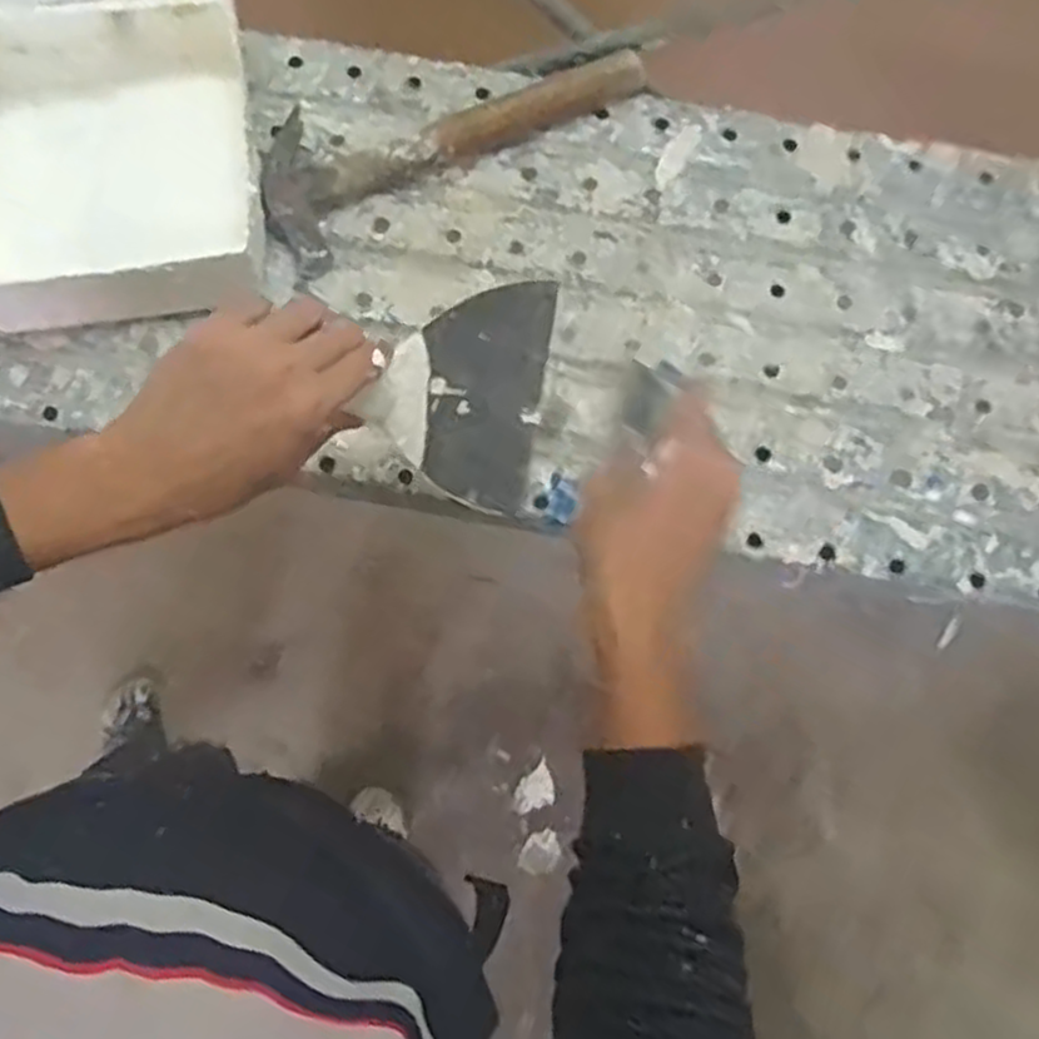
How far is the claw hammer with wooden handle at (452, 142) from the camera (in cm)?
73.5
